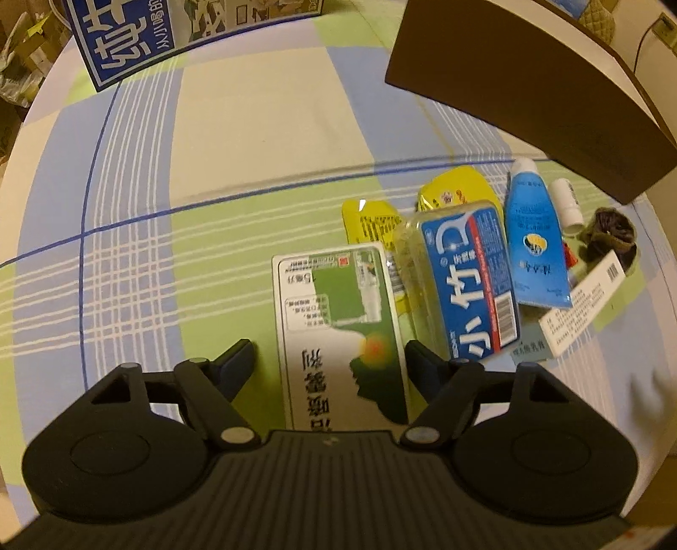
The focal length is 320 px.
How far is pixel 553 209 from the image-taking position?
0.647 feet

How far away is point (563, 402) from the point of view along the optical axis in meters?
0.068

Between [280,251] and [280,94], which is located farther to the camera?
[280,94]

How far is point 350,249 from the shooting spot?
0.159 m

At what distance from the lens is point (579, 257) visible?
229 millimetres

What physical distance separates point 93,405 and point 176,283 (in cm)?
12.3

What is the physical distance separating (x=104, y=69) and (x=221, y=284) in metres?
0.262

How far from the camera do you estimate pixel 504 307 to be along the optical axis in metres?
0.154

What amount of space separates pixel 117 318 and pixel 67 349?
47 millimetres

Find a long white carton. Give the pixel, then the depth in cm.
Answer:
(584, 309), 16.3 cm

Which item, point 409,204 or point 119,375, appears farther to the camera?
point 409,204

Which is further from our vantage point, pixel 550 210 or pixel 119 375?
pixel 550 210

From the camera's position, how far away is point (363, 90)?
25.0cm

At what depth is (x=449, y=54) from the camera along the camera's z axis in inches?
8.10

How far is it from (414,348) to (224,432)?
95mm

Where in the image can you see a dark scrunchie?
(609, 231)

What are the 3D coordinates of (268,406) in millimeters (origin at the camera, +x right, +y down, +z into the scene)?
(-35, 69, 160)

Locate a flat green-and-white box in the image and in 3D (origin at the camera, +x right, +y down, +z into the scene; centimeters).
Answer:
(339, 326), at (0.3, 2.1, 14.4)

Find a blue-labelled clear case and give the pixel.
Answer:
[470, 279]

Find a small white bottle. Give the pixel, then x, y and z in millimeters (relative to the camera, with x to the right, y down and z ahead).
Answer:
(567, 203), at (208, -67, 219)

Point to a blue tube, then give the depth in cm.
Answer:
[535, 237], 19.3 cm

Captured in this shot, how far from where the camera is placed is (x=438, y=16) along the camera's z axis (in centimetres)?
17.4

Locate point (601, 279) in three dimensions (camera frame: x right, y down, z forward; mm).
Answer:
(201, 0, 175)
